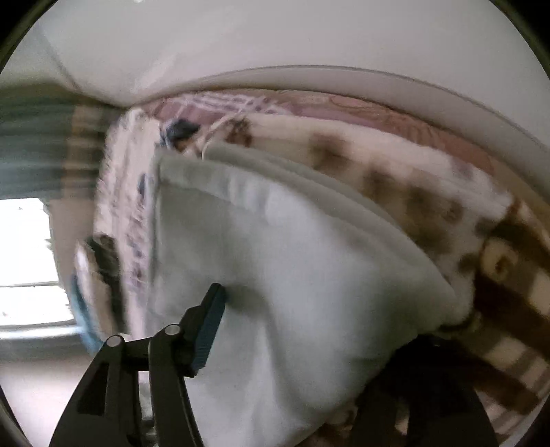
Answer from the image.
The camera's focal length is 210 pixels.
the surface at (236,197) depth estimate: 11.1 centimetres.
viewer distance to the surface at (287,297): 9.1 centimetres.
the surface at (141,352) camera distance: 6.1 centimetres.
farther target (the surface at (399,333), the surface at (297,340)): The surface at (297,340).
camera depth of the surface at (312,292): 8.0 centimetres.
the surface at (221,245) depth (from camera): 11.9 centimetres.
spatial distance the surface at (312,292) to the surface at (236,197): 6.3 centimetres.
